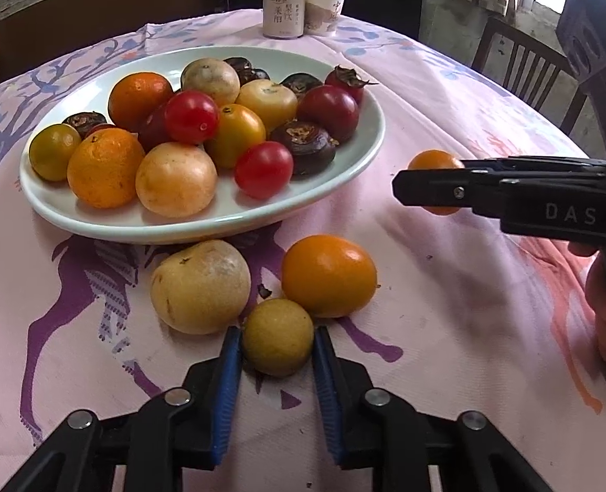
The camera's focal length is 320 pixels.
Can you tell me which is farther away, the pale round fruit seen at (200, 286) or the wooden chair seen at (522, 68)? the wooden chair
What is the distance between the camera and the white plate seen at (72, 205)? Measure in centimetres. about 15.5 cm
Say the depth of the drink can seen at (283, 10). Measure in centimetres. about 38.9 cm
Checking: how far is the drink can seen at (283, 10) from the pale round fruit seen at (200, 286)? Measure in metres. about 0.461 m
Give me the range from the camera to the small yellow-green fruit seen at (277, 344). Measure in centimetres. about 10.9 cm
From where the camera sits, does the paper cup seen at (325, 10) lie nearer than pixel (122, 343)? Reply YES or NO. NO
